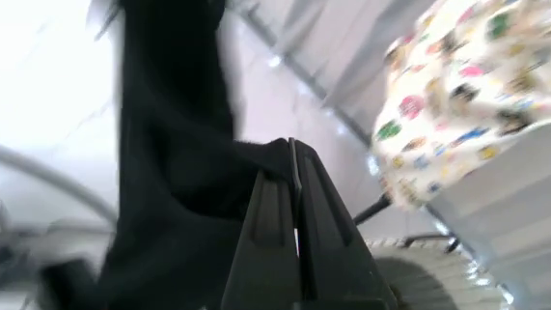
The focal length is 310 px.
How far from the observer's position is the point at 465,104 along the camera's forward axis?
1.661 ft

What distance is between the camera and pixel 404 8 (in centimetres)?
123.3

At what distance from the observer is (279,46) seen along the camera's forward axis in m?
1.643

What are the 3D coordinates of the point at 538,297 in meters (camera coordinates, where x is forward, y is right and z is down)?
(1.272, 1.040, 0.565)

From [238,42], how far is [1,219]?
49.82 inches

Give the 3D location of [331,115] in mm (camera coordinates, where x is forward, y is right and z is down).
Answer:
(1606, 280, -199)

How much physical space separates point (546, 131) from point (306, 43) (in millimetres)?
1033

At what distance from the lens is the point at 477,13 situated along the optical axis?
56.3 centimetres

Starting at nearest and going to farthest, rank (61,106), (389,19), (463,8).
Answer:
(463,8) → (61,106) → (389,19)

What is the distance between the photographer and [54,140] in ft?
3.296

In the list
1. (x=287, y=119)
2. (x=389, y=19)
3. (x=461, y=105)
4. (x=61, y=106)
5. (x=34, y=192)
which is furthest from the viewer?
(x=287, y=119)

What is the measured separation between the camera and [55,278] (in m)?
0.616

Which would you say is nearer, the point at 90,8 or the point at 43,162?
the point at 43,162

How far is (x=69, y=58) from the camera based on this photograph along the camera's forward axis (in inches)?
47.32

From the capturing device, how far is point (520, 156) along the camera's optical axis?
1137 mm

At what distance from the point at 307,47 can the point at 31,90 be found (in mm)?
1201

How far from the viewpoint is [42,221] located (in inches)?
34.08

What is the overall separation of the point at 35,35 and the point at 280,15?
108.3 cm

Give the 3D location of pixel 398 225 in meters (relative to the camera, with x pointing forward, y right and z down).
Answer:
(1.373, 0.527, 0.305)

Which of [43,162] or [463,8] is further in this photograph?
[43,162]

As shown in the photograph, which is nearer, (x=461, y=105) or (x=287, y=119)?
(x=461, y=105)

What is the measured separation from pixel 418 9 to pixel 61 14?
1.460 metres

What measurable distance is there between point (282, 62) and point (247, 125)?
0.509 metres
